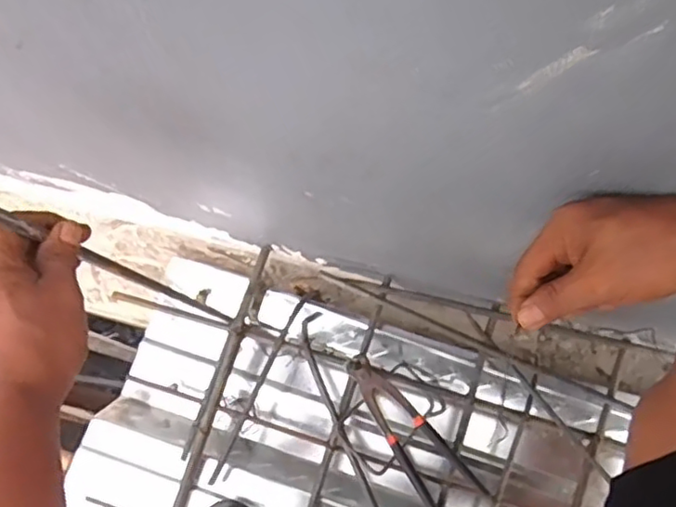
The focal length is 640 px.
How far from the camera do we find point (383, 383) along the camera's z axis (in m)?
0.76

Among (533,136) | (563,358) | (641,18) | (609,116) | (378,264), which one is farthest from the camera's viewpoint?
(563,358)

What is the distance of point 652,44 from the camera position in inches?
9.62

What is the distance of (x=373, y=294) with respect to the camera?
2.536 feet

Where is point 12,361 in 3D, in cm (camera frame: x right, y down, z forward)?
(-16.6, 5.6, 34.1)

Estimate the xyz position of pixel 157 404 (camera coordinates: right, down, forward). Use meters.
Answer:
(-0.245, 0.208, 0.886)

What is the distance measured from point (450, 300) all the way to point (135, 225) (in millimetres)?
491

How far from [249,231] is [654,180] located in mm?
556

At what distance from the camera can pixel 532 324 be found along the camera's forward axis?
15.13 inches

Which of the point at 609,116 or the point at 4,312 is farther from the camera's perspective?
the point at 4,312

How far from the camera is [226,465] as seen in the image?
0.80 metres

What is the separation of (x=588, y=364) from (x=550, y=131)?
59.9 centimetres

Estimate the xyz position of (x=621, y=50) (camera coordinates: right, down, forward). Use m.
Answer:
(0.115, -0.082, 0.255)

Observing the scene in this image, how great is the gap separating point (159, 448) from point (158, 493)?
0.06m

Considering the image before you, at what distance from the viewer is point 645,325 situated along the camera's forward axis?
716mm

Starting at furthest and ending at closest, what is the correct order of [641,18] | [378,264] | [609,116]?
[378,264]
[609,116]
[641,18]

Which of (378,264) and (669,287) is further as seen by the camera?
(378,264)

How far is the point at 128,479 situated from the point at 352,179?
534 mm

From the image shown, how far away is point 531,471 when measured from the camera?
2.655 feet

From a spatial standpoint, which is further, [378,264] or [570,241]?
[378,264]

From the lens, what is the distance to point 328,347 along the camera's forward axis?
857 mm

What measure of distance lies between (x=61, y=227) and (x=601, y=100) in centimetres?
31.8

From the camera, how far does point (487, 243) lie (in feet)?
1.80
